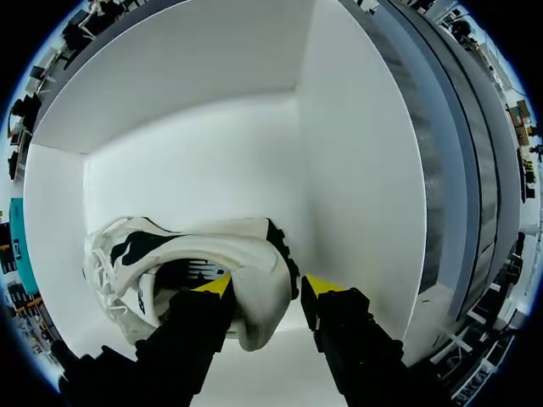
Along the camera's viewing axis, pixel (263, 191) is eighteen centimetres out.
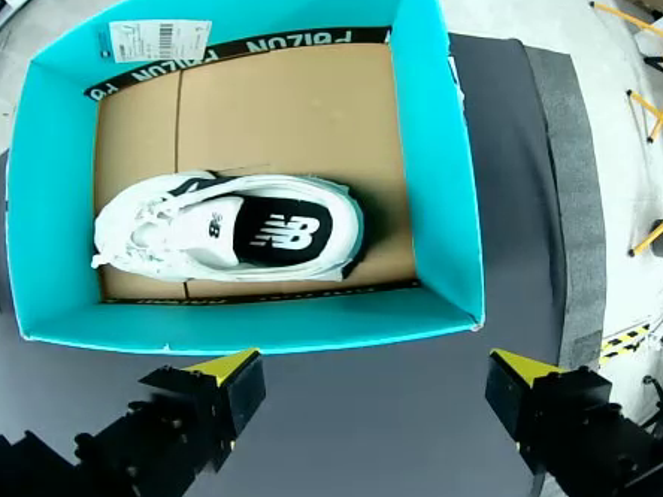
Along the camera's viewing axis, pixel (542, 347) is thirty-two centimetres out.
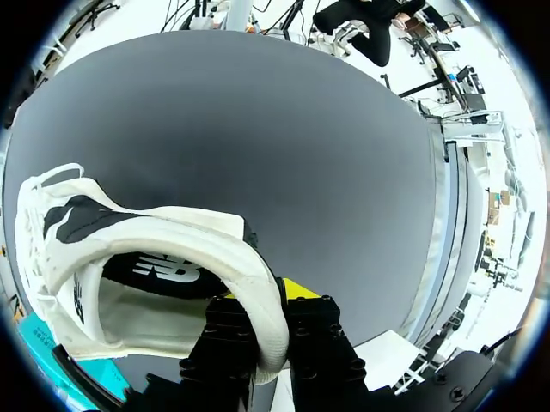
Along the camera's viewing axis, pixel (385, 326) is thirty-eight centimetres out.
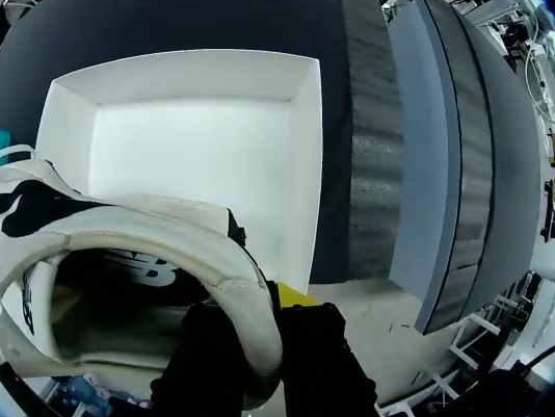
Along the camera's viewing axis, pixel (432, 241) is fifty-three centimetres out.
